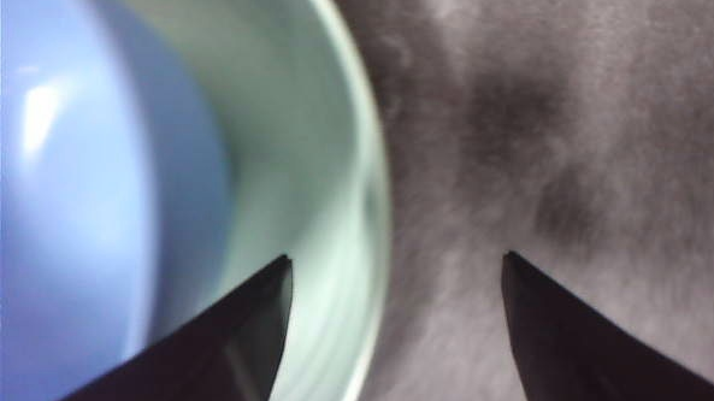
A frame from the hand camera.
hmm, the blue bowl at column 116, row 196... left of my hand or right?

Left.

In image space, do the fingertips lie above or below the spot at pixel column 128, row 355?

Above.

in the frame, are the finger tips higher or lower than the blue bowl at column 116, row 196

Lower.

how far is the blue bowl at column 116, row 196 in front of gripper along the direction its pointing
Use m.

About 0.050 metres.

